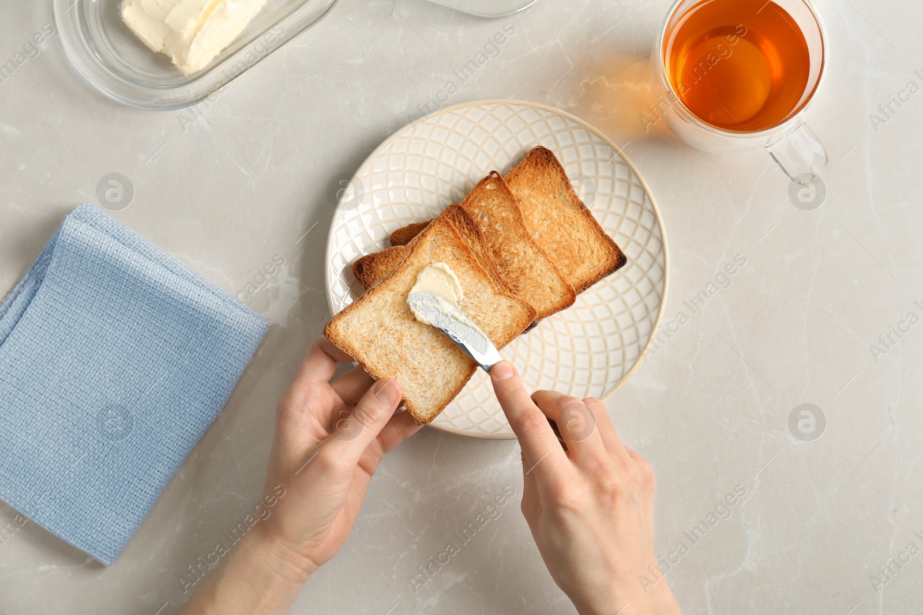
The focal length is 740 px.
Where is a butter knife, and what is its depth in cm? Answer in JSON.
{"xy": [456, 328], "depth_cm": 43.0}
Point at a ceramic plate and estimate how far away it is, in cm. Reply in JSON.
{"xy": [450, 175], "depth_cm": 47.5}
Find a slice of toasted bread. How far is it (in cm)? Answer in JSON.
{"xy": [422, 342], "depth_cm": 44.0}
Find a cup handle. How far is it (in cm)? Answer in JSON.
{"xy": [798, 153], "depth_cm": 49.5}
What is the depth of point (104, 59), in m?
0.49
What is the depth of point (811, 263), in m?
0.51
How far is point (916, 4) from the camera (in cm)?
50.8
